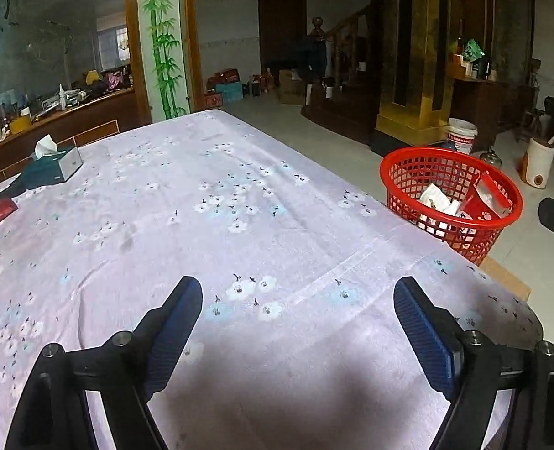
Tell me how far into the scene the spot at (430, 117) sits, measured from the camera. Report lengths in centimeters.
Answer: 177.2 centimeters.
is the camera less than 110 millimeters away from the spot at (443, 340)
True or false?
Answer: True.
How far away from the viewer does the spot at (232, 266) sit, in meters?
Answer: 0.266 meters.
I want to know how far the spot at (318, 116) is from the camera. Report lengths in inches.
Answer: 117.7 inches.
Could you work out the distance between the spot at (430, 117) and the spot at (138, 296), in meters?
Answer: 2.178 meters.
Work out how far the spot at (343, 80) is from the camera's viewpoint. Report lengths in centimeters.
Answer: 308.4 centimeters.
